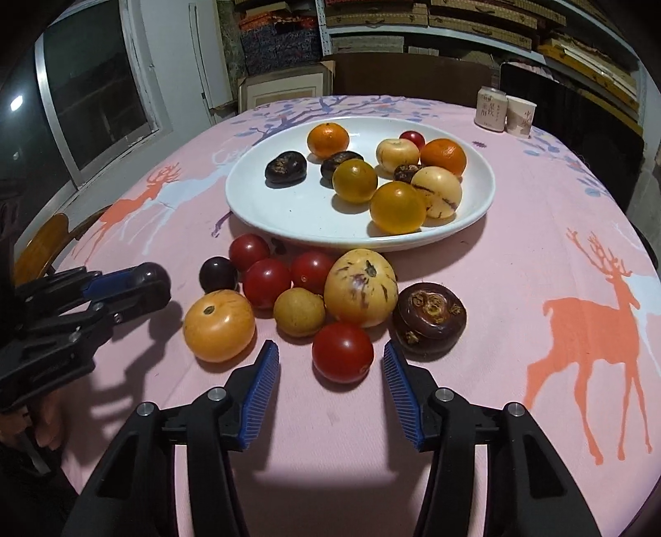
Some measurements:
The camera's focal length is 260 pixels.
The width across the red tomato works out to 3 cm.
